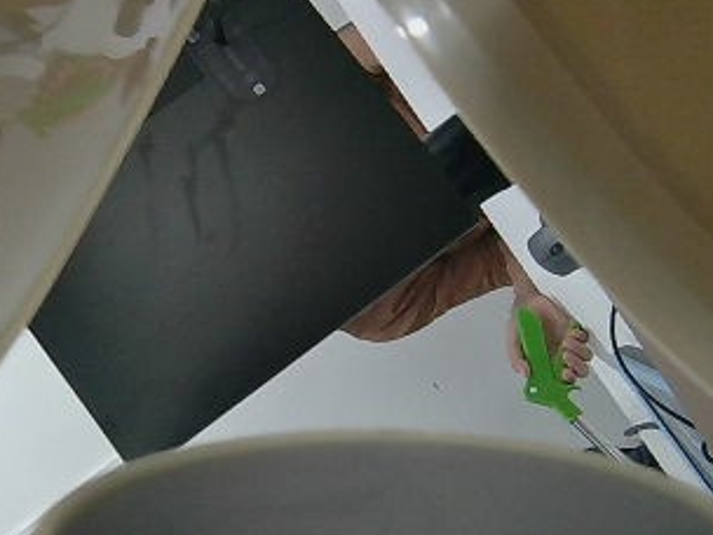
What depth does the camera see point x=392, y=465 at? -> About 0.16 m from the camera.
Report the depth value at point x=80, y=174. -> About 0.15 m from the camera.
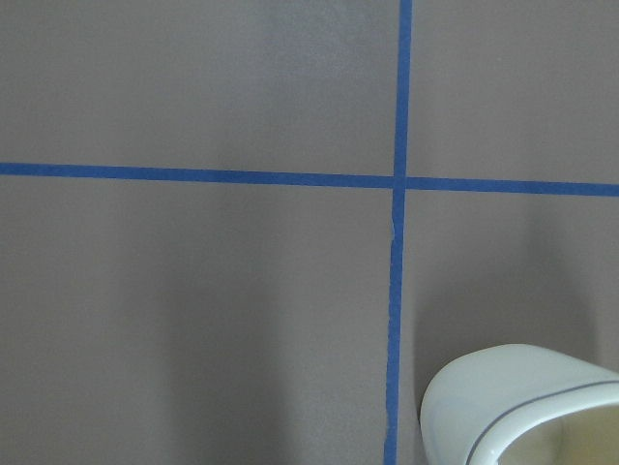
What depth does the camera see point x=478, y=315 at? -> About 0.36 m from the camera.
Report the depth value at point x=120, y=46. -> About 0.37 m from the camera.
